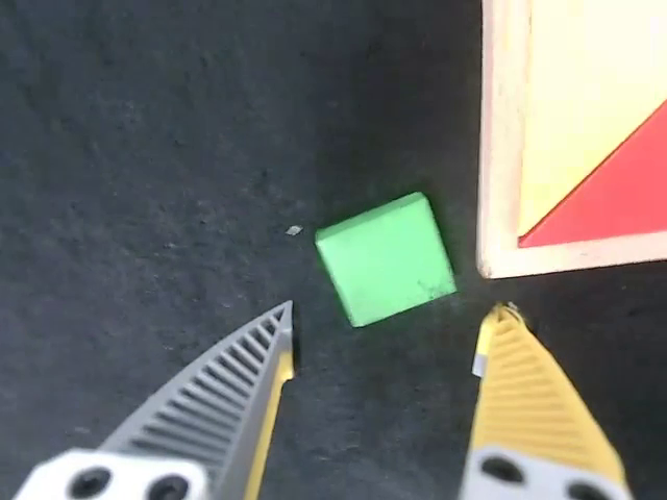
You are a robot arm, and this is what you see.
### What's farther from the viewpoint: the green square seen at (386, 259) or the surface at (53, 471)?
The green square seen at (386, 259)

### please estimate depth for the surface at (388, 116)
~13.8cm

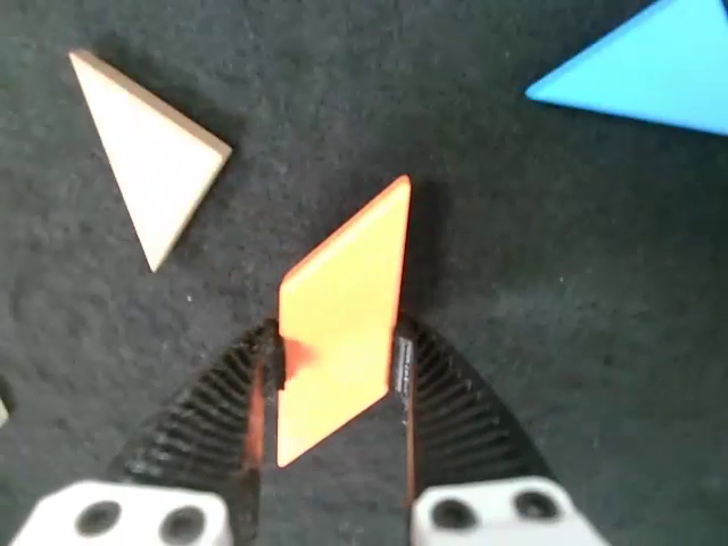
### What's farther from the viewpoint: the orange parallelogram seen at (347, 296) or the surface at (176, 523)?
The orange parallelogram seen at (347, 296)

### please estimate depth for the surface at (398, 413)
~15.2cm

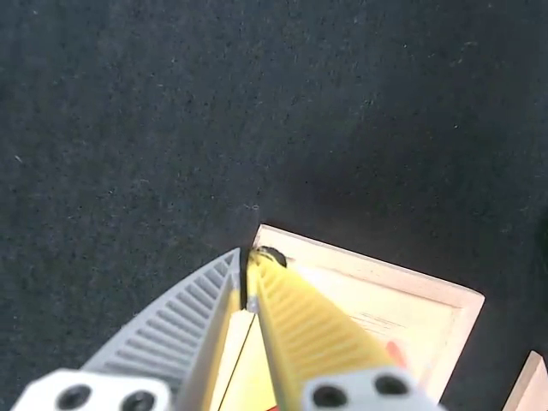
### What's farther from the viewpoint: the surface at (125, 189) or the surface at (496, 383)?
The surface at (496, 383)

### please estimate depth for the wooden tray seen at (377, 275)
~18.2cm

